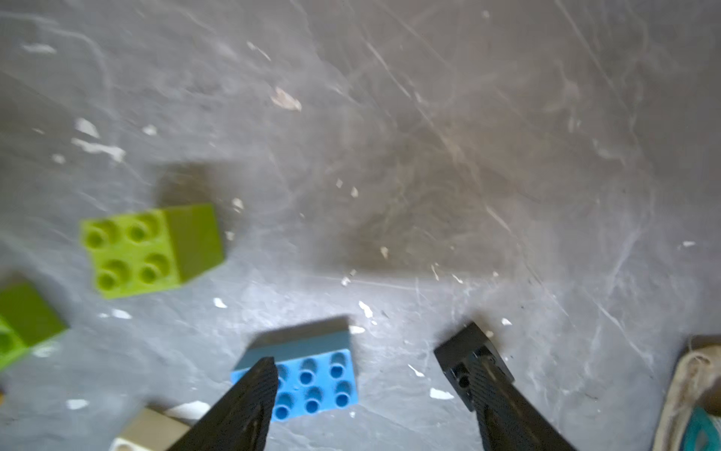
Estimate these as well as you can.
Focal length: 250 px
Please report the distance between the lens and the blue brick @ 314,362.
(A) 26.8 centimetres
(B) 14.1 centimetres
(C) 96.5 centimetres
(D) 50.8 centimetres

B

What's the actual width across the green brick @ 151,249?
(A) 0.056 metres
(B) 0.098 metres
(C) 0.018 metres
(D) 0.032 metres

D

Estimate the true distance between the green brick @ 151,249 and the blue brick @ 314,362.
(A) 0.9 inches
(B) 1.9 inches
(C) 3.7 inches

C

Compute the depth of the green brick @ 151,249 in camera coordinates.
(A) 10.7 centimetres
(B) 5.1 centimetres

A

